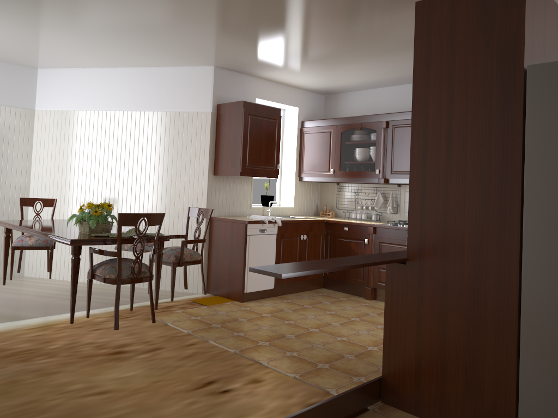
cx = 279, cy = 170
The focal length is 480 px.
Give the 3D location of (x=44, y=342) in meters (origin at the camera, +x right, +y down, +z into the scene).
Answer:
(-1.63, 1.20, 3.36)

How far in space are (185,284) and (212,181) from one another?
4.16ft

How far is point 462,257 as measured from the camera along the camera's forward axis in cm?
235

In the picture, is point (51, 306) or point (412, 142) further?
point (51, 306)

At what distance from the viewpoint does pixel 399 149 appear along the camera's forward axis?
5165mm

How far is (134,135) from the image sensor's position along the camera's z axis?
539 centimetres

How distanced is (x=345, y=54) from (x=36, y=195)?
12.7 feet

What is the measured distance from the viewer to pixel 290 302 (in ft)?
16.0

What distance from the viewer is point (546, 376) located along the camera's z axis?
2.06 meters

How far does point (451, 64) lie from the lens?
245 centimetres

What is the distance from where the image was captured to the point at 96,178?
17.9 feet

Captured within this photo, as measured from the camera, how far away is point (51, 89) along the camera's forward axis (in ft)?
18.6

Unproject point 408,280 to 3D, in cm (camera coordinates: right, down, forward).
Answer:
(69, 58, 255)

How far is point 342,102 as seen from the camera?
6.33m

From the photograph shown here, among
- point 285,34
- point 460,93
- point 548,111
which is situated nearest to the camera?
point 548,111

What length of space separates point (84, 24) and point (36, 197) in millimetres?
2509

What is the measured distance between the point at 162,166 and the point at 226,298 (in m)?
1.59

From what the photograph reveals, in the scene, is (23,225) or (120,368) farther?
(23,225)

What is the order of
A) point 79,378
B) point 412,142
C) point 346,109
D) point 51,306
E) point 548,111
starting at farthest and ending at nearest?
point 346,109 > point 51,306 > point 79,378 > point 412,142 > point 548,111

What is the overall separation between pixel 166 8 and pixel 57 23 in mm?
1116

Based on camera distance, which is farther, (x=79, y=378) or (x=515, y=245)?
(x=79, y=378)

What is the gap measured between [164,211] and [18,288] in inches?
65.3

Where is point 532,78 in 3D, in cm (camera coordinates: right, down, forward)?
(114, -42, 218)
